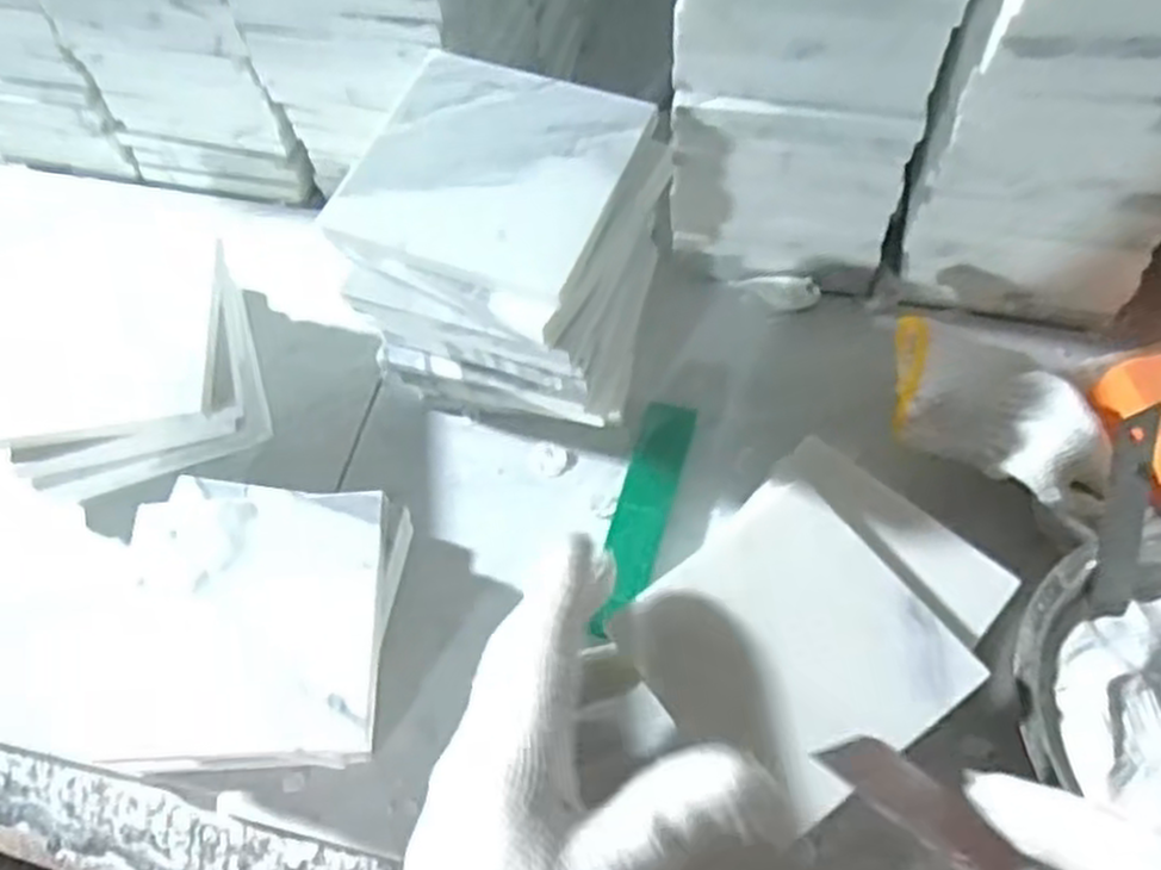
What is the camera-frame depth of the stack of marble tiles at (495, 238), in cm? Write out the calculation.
Edge pixels: (522, 70), (448, 407)
True span across the line of sight ~ 15.0 cm
Span in pixels = sqrt((522 - 448)**2 + (407 - 70)**2) = 345 px
Focal length ~ 940 px
Distance = focal length * true span / span in pixels = 940 * 15.0 / 345 = 40.9 cm
